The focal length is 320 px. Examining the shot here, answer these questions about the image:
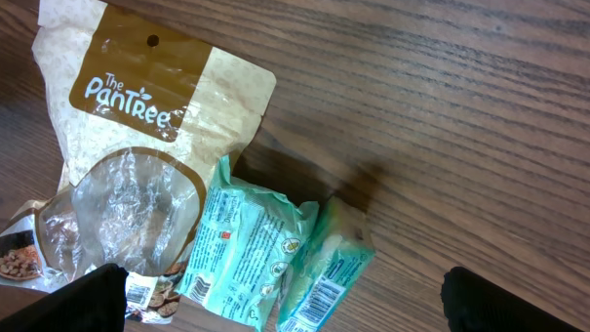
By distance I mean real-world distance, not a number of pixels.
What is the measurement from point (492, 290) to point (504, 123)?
0.462 ft

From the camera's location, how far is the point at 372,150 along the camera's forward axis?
201mm

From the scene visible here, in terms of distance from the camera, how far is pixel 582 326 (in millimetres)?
203

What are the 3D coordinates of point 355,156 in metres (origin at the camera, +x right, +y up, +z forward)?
(0.039, 0.006, 0.204)

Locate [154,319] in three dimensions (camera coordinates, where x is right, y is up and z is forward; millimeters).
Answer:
(-118, -129, 262)

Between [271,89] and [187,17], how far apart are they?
72 mm

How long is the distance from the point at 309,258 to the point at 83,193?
0.504ft

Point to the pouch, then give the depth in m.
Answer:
[150, 107], 0.191 m

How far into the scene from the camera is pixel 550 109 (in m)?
0.18

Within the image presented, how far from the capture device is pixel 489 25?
0.17m

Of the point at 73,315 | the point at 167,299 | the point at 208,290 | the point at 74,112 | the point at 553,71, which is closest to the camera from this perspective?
the point at 73,315

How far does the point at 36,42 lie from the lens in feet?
0.66

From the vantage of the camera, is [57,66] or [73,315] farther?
[57,66]

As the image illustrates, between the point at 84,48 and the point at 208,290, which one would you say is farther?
the point at 208,290

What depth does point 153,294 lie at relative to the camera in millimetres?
241

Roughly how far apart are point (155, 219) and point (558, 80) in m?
0.26

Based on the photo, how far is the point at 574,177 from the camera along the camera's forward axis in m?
0.18

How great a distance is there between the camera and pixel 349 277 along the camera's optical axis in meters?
0.17
